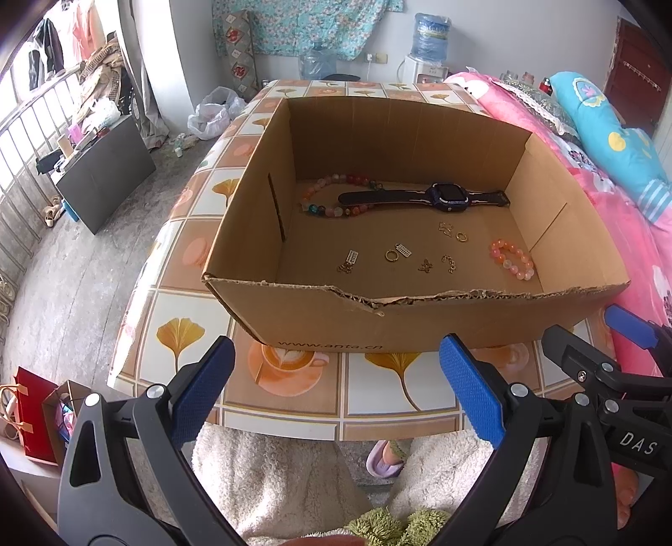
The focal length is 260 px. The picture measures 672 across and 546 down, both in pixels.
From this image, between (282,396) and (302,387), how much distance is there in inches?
0.67

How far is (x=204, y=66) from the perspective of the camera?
1.16 meters

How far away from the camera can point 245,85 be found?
4.669ft

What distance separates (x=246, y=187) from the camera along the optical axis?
0.15 meters

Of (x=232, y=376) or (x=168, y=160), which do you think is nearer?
(x=232, y=376)

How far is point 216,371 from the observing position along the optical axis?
0.293 feet

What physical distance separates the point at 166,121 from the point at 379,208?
1.83 m

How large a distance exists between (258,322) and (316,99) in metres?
0.22

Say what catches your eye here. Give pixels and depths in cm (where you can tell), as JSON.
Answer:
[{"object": "dark watch", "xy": [447, 196], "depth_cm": 27.8}, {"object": "multicolored bead bracelet", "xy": [324, 202]}, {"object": "open cardboard box", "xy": [319, 332], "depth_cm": 15.2}, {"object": "tiled-pattern table", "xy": [181, 332], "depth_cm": 20.0}, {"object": "orange-pink bead bracelet", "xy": [510, 259]}, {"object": "red bag", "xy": [32, 414]}]

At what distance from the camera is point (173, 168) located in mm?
1164

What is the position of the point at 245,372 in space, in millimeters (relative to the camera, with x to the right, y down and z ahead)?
(-74, 85, 187)

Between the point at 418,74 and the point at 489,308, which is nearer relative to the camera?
the point at 489,308

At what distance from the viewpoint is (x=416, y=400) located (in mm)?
177

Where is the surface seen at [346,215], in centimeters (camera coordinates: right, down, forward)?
(0.9, -5.7, 27.7)

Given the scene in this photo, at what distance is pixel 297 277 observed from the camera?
0.24 m

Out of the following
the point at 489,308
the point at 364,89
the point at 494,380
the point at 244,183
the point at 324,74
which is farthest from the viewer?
the point at 324,74

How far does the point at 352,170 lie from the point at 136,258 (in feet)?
3.34

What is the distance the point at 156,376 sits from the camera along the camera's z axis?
0.17 meters
